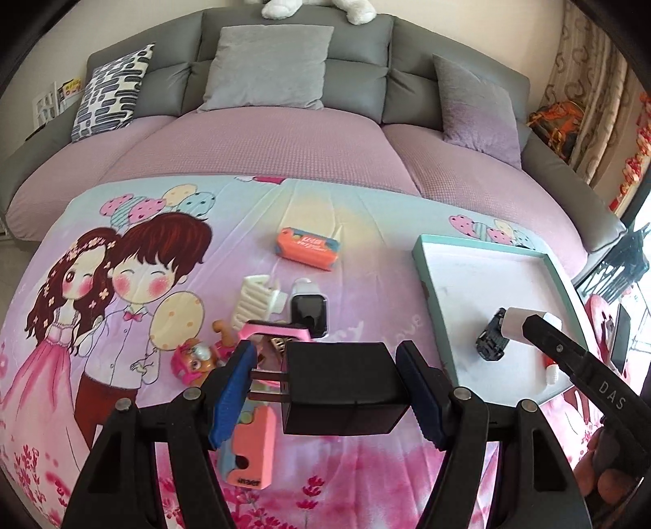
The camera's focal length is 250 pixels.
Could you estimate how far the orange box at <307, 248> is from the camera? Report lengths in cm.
Around 26.6 centimeters.
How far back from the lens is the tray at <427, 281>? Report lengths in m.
Approximately 0.256 meters.
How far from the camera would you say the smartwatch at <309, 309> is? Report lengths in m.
0.200 meters.
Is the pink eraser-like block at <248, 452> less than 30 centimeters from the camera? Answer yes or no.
yes
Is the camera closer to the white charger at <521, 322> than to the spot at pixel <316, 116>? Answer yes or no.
yes
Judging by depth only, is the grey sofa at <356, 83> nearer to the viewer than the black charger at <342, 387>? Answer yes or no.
no
